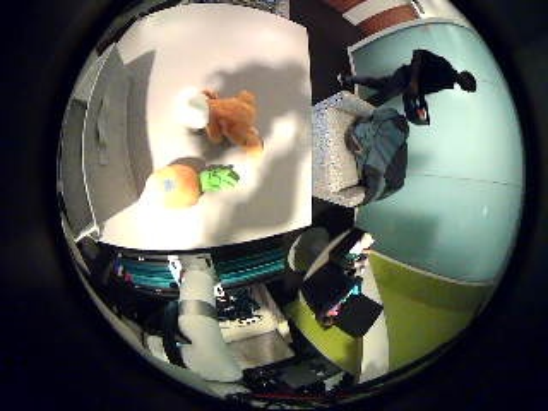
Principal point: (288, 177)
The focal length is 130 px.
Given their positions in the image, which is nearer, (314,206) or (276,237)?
(276,237)

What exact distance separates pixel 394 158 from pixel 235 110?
4.093ft

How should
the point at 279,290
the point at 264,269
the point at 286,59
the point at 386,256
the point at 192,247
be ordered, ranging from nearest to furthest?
the point at 192,247, the point at 286,59, the point at 264,269, the point at 279,290, the point at 386,256

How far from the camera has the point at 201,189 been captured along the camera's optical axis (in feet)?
0.720

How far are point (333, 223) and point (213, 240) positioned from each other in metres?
1.623

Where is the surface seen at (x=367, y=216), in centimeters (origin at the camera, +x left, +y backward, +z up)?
(-121.2, -179.8, -65.6)

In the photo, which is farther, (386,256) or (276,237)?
(386,256)

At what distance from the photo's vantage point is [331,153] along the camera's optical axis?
887 mm

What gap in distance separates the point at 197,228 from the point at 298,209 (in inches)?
10.97

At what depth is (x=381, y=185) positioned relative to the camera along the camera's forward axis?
93.3cm

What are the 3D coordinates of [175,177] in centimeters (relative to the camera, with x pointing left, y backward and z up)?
(18.8, -16.6, -0.4)

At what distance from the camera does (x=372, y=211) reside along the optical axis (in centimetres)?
172.2

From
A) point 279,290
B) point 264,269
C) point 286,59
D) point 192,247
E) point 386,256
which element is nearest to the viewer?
point 192,247

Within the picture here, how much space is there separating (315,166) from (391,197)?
1293 mm

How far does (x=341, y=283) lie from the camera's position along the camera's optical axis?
2.108 ft

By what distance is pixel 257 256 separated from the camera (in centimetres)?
36.7

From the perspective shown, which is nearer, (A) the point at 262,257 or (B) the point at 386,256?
(A) the point at 262,257

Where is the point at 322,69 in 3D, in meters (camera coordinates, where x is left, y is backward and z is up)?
(-0.454, -1.461, 1.487)

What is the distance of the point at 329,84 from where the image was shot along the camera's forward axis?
1.528 meters

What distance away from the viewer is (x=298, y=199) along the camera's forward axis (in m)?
0.382

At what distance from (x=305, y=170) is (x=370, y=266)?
195.6cm

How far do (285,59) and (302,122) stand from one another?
0.223 m

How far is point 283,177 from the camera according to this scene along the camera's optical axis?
1.148ft
